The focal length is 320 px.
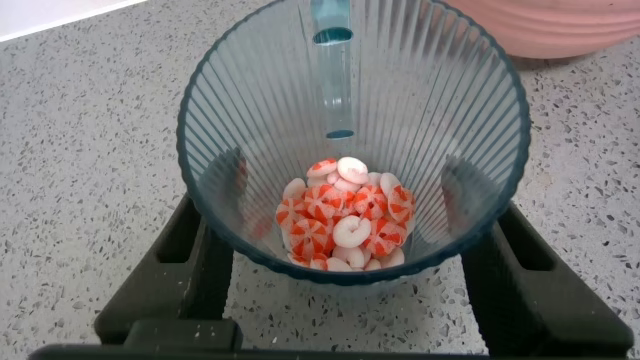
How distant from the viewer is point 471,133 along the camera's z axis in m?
0.103

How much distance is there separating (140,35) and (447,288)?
30.1cm

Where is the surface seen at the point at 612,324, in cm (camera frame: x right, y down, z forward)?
(5.8, 2.8, 6.2)

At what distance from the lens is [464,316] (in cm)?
14.9

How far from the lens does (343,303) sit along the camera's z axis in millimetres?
159

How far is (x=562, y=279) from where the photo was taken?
0.071 m

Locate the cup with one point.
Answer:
(352, 130)

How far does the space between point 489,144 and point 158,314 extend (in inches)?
3.73

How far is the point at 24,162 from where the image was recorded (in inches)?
9.08

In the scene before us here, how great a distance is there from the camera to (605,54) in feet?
0.652

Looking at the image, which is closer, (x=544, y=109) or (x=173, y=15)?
(x=544, y=109)

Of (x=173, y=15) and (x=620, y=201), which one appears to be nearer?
(x=620, y=201)

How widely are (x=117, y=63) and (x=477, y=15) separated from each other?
26.5 centimetres

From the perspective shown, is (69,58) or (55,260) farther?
(69,58)

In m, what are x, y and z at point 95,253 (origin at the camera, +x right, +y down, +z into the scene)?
(-0.130, 0.044, 0.191)

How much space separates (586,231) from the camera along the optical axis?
15.7cm

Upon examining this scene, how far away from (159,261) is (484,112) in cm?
9.9

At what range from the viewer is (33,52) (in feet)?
0.936
